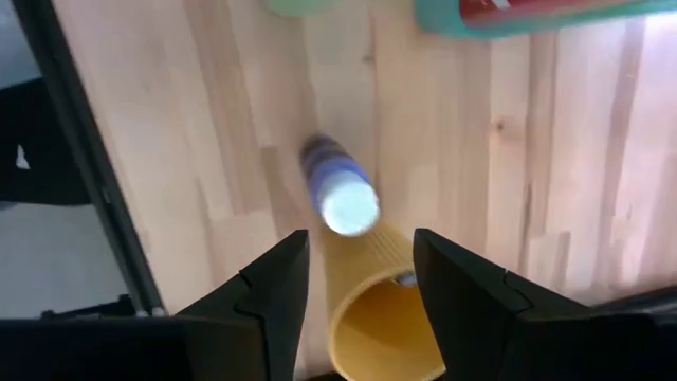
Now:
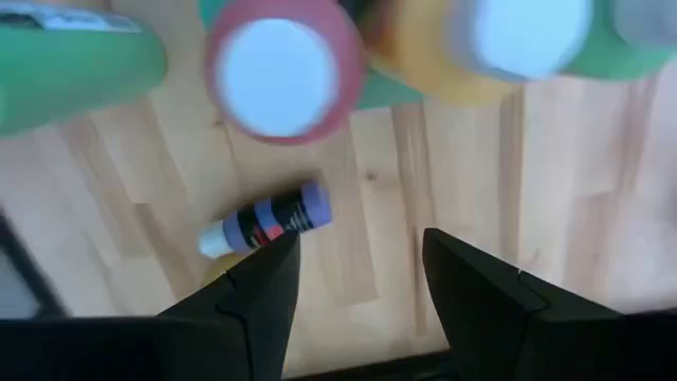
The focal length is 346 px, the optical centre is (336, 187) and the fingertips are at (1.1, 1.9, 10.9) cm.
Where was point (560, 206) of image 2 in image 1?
[656, 163]
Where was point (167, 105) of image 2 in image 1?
[320, 31]
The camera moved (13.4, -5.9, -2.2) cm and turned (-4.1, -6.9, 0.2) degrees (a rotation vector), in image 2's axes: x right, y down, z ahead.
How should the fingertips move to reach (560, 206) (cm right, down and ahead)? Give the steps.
Match in image 1: (656, 163)
Lens distortion: small
Corrected for the turn = (656, 163) rotated by (4.1, 6.9, -0.2) degrees = (747, 132)
Shift in x = 747 - 560 = 187 px
Pixels from centre = 747 - 336 = 411 px
Depth = (focal length × move right - pixels from centre × move ahead) / shift = (346 × 13.4 - 411 × (-2.2)) / 187 = (4636.4 - (-904.2)) / 187 = 5540.6 / 187 = 29.6 cm
Right of the camera ≈ 19.4 cm
Down from the camera ≈ 1.7 cm
From the fingertips = (right, down, depth) - fingertips = (19.4, 1.7, 29.6) - (1.1, 1.9, 10.9) = (18.3, -0.2, 18.7) cm
Between the fingers? no
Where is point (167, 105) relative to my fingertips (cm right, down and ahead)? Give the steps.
Match in image 1: (320, 31)
Lens distortion: small
Corrected for the turn = (320, 31) rotated by (4.1, 6.9, -0.2) degrees = (361, 0)
Shift in x = 361 - 167 = 194 px
Pixels from centre = 361 - 336 = 25 px
Depth = (focal length × move right - pixels from centre × move ahead) / shift = (346 × 13.4 - 25 × (-2.2)) / 194 = (4636.4 - (-55)) / 194 = 4691.4 / 194 = 24.2 cm
Right of the camera ≈ -12.0 cm
Down from the camera ≈ -5.8 cm
From the fingertips = (right, down, depth) - fingertips = (-12.0, -5.8, 24.2) - (1.1, 1.9, 10.9) = (-13.1, -7.7, 13.3) cm
Between the fingers? no
